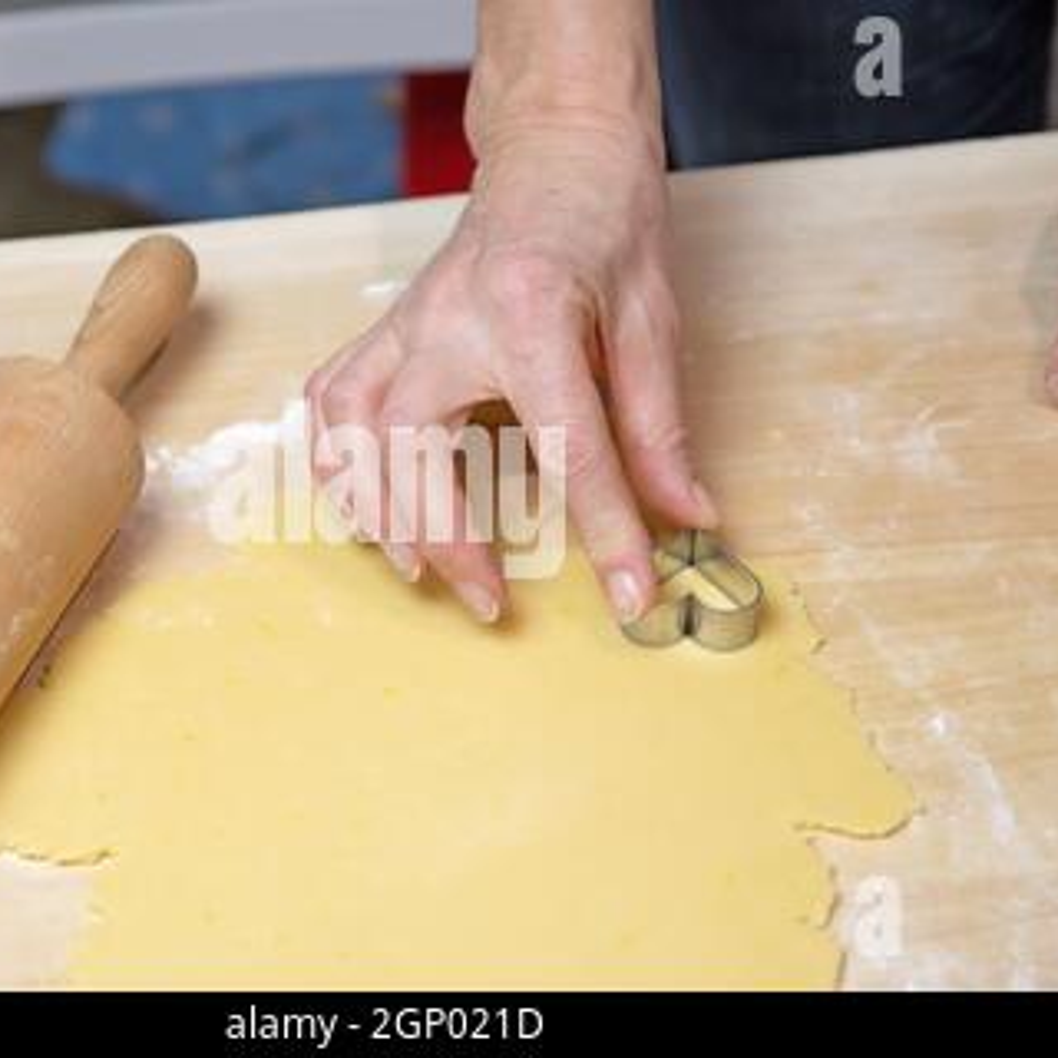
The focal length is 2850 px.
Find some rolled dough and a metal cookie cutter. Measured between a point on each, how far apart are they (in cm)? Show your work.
Rolled dough: at (424, 785), depth: about 88.2 cm
Metal cookie cutter: at (699, 610), depth: about 92.0 cm
Gap across the image: about 10.4 cm
Depth gap = 92.0 - 88.2 = 3.8 cm
Straight-line distance = sqrt(gap across the image^2 + depth gap^2) = sqrt(10.4^2 + 3.8^2) = 11.1 cm
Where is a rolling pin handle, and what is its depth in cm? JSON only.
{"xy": [133, 312], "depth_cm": 100.2}
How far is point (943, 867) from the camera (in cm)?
85.4
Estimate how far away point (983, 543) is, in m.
0.948
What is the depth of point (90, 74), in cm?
131.9
